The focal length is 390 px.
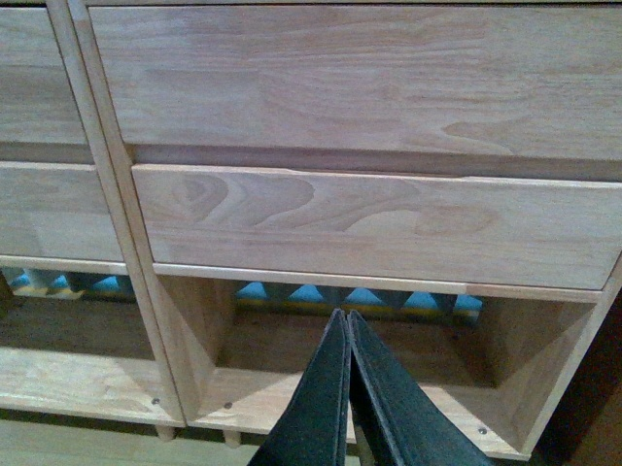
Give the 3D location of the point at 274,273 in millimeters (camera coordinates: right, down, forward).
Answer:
(-46, 45, 484)

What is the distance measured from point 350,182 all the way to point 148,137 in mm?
218

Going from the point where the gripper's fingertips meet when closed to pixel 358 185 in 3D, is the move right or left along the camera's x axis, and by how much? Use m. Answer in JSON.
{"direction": "right", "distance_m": 0.042}

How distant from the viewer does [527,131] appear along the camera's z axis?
36.3 centimetres

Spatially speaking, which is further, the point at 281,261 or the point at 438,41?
the point at 281,261

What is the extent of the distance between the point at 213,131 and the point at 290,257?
0.170m

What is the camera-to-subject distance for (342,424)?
0.066 meters

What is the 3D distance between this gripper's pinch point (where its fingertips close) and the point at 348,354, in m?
0.018

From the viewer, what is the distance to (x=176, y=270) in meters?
0.499

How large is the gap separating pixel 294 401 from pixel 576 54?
0.389 m

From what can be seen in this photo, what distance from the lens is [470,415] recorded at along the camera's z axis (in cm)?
68.6

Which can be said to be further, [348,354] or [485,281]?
[485,281]

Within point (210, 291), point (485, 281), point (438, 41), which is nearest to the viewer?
point (438, 41)

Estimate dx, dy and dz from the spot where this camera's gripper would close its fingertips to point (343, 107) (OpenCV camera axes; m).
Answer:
(0.023, -0.147, 0.267)

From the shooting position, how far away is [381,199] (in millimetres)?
416

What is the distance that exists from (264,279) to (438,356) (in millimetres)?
487

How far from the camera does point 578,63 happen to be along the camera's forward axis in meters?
0.327

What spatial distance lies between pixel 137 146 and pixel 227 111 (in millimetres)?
117

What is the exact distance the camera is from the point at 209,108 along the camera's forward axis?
0.382 metres

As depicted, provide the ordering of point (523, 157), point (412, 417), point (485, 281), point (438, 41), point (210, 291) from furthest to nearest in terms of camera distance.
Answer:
point (210, 291) → point (485, 281) → point (523, 157) → point (438, 41) → point (412, 417)

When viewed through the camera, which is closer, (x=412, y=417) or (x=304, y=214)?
(x=412, y=417)

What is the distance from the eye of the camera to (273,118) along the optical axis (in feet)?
1.249

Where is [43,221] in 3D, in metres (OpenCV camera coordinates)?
(-0.334, -0.020, 0.478)

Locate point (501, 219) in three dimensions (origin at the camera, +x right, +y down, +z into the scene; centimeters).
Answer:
(20.6, -1.9, 41.5)

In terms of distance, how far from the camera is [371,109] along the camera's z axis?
1.200ft

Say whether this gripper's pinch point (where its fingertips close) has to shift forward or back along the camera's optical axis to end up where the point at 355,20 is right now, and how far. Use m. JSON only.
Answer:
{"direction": "forward", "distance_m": 0.226}

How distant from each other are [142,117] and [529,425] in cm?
70.6
